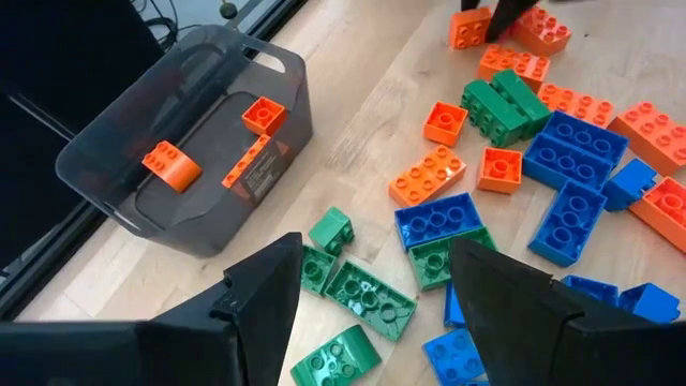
Question: To make space for a caption beside the green studded plastic brick at (x=329, y=234), away from the green block at (x=498, y=121), should the image be padded on the left or right edge?
Answer: left

Question: Counting items across the picture from one side, which side, left or right, should you count from for the green block at (x=498, y=121) to be counted before the green studded plastic brick at (x=329, y=234)?
Answer: right

